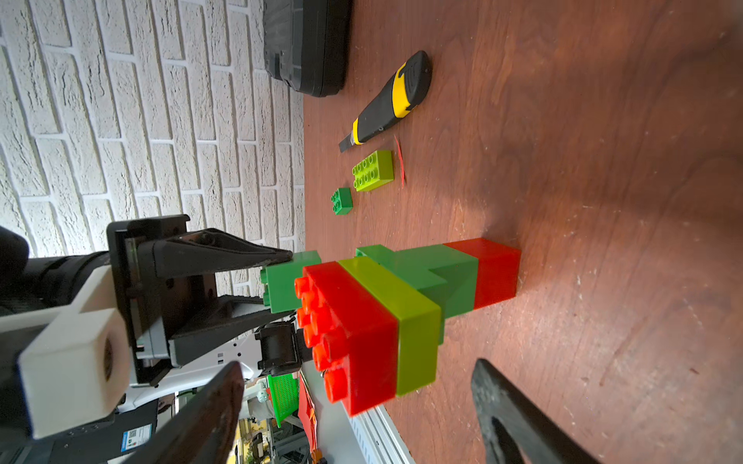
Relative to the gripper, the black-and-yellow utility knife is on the right.
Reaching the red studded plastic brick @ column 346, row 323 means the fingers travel 0.5 centimetres left, 2.0 centimetres up and 0.4 centimetres forward.
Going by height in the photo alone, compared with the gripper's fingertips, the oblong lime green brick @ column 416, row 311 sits higher.
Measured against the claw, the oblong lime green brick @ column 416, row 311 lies right.
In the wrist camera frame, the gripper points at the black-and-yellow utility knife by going up.
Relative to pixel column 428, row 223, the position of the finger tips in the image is lower.
